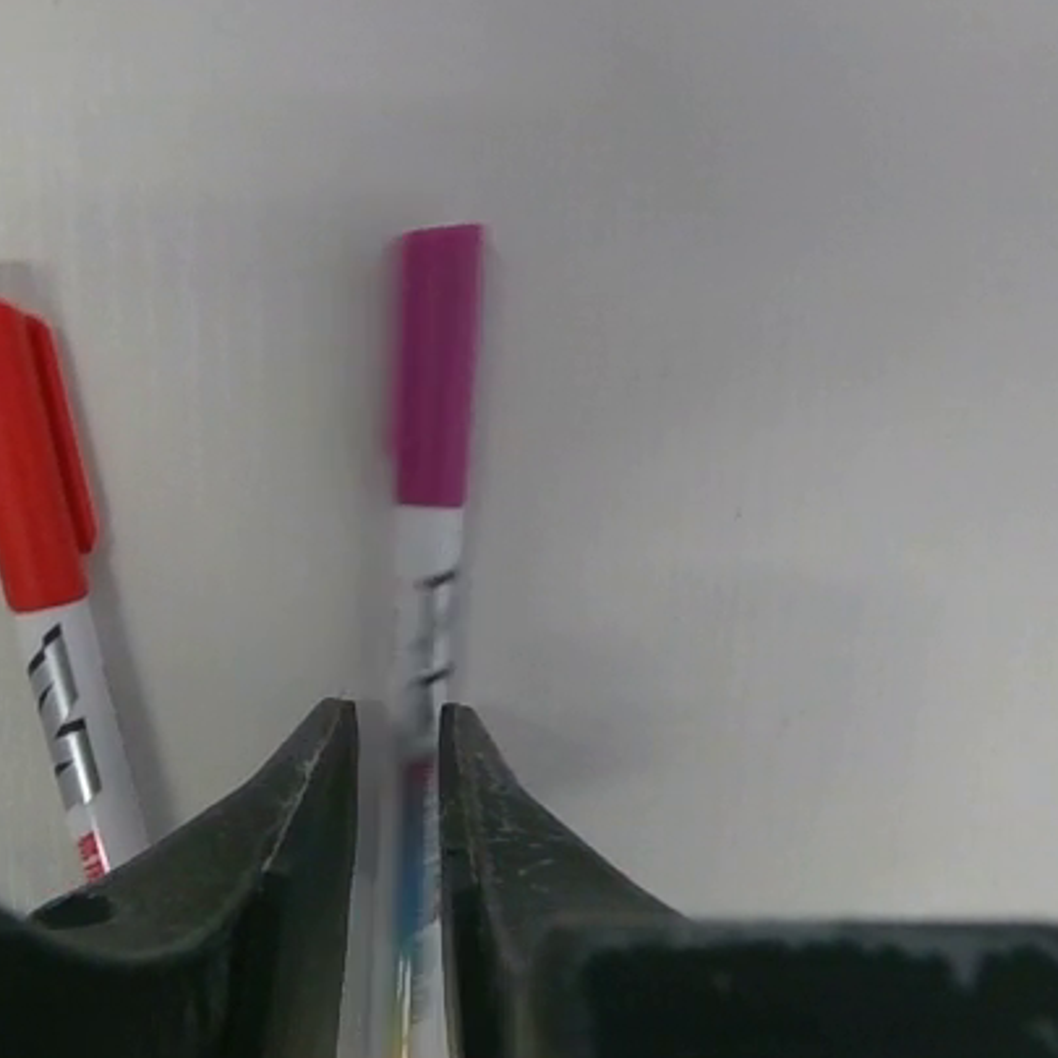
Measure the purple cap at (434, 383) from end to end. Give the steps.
Real size ≈ 4.0 cm
Edge pixels: (431, 506), (440, 229)
Apparent size = √((440 − 431)² + (506 − 229)²) = 277 px
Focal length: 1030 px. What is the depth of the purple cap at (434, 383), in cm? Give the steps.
Distance = focal length × real size / apparent size = 1030 × 4.0 / 277 = 14.9 cm
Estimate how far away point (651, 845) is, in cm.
17.7
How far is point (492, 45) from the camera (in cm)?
15.2
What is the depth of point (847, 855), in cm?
18.9
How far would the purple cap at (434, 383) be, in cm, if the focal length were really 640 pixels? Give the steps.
Distance = focal length × real size / apparent size = 640 × 4.0 / 277 = 9.2 cm
